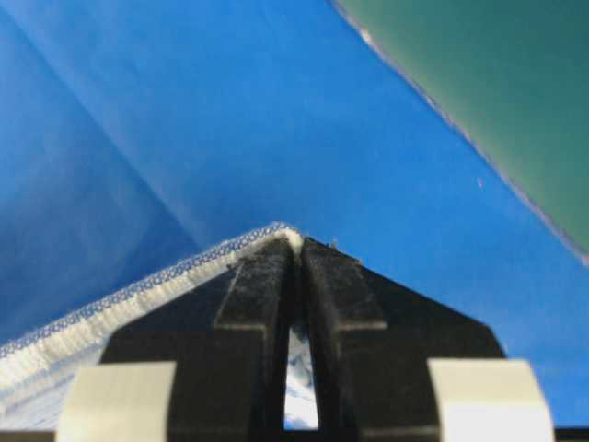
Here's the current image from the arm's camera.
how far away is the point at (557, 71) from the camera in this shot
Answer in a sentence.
From where the picture was taken, the point at (557, 71) is about 33.4 centimeters away.
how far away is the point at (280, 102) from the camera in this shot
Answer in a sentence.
From where the picture was taken, the point at (280, 102) is about 34.5 centimeters away.
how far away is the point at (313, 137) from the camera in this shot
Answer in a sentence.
From where the picture was taken, the point at (313, 137) is about 33.8 centimeters away.
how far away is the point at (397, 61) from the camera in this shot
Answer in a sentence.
From where the picture was taken, the point at (397, 61) is about 34.9 centimeters away.
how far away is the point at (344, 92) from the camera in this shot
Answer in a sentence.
From where the picture was taken, the point at (344, 92) is about 34.6 centimeters away.
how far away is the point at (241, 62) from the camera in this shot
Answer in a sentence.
From where the picture was taken, the point at (241, 62) is about 35.4 centimeters away.
